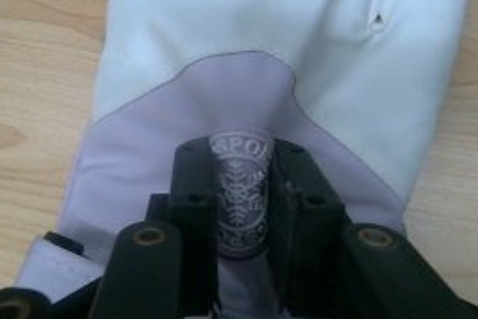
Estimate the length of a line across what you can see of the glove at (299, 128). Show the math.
True size ~ 10.3 cm
Edge pixels: (100, 67), (419, 165)
Size in pixels = sqrt((419 - 100)**2 + (165 - 67)**2) = 334 px
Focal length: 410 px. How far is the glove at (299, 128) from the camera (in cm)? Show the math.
Distance from the camera = focal length * true size / size in pixels = 410 * 10.3 / 334 = 12.6 cm
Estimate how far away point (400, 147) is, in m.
0.11
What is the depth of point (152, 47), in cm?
11.8
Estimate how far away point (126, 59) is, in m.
0.12
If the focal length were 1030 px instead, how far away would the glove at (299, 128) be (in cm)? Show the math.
Distance from the camera = focal length * true size / size in pixels = 1030 * 10.3 / 334 = 31.8 cm
